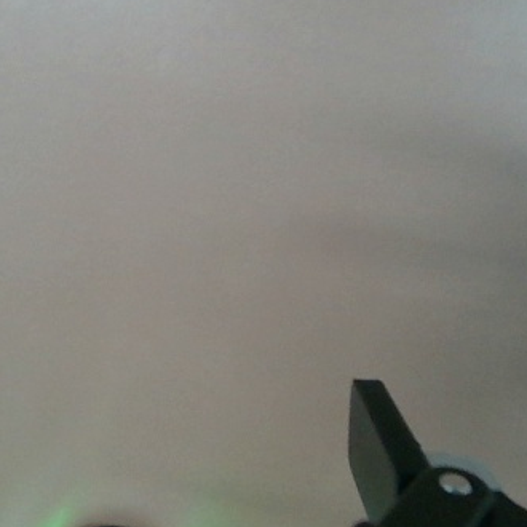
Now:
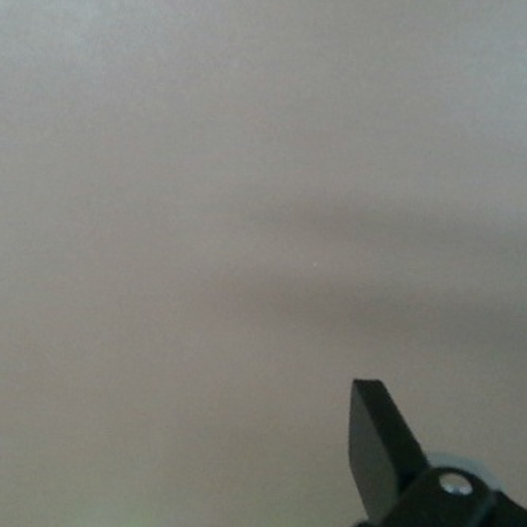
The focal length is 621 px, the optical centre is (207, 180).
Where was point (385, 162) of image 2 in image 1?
[318, 168]
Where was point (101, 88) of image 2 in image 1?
[28, 81]
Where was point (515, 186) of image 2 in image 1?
[455, 199]
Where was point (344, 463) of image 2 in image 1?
[268, 460]
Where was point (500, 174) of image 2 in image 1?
[440, 187]
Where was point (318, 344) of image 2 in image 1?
[245, 345]
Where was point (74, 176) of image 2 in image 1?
[3, 168]
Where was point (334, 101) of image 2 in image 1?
[266, 103]
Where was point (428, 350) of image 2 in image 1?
[356, 359]
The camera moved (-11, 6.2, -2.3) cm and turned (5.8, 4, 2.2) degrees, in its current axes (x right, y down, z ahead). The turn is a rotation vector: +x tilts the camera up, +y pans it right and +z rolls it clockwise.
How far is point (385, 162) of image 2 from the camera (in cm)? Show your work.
In image 1: (318, 168)
Lens distortion: small
Without the rotation = (318, 168) rotated by (-5.8, -4, -2.2) degrees = (275, 227)
Parallax in x = 275 - 385 = -110 px
Pixels from centre = 275 - 207 = 68 px
Depth = (focal length · move right - pixels from centre · move ahead) / parallax = (621 · (-11) - 68 · (-2.3)) / (-110) = (-6831 - (-156.4)) / (-110) = -6674.6 / (-110) = 60.7 cm
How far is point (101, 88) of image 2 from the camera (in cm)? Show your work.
In image 1: (28, 81)
Lens distortion: small
Without the rotation = (28, 81) rotated by (-5.8, -4, -2.2) degrees = (-20, 151)
Parallax in x = -20 - 101 = -121 px
Pixels from centre = -20 - 207 = -227 px
Depth = (focal length · move right - pixels from centre · move ahead) / parallax = (621 · (-11) - (-227) · (-2.3)) / (-121) = (-6831 - 522.1) / (-121) = -7353.1 / (-121) = 60.8 cm
